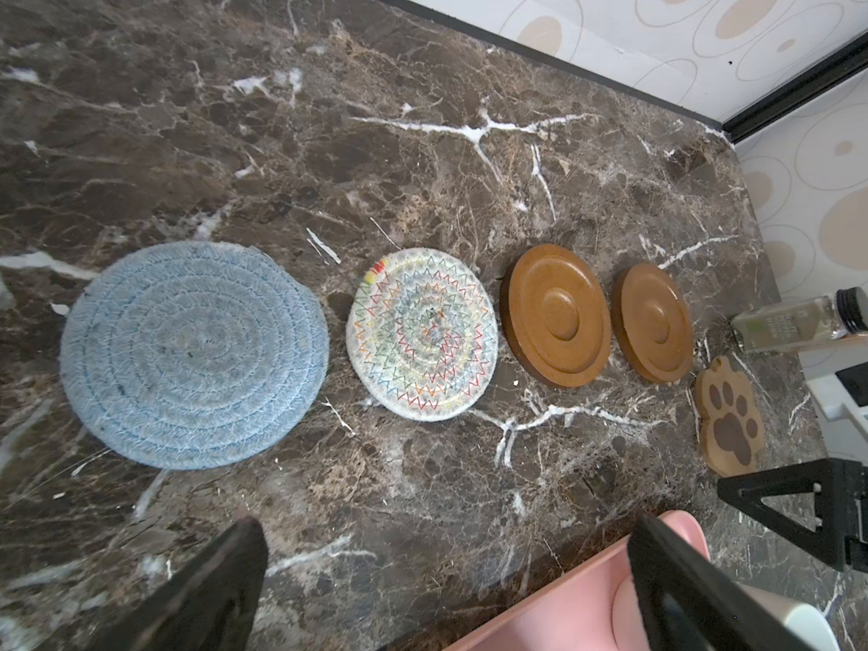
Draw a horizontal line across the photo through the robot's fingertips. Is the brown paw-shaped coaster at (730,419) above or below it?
The brown paw-shaped coaster at (730,419) appears above the robot's fingertips in the photo.
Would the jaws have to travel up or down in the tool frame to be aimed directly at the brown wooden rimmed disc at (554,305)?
In the gripper's frame, the vertical direction toward the brown wooden rimmed disc at (554,305) is down.
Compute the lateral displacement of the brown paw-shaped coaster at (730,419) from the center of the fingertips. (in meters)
Roughly 0.304 m right.
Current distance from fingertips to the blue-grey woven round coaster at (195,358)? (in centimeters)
Around 14.8 cm to the blue-grey woven round coaster at (195,358).
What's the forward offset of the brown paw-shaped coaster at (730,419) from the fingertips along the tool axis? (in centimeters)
24.7 cm ahead.
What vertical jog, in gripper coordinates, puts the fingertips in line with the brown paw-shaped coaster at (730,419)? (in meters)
The up/down move of the end effector in its own frame that lines it up with the brown paw-shaped coaster at (730,419) is 0.169 m down.
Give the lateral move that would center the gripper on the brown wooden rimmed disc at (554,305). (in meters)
Estimate: 0.088 m right.
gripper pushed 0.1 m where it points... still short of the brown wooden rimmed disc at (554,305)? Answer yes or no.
yes
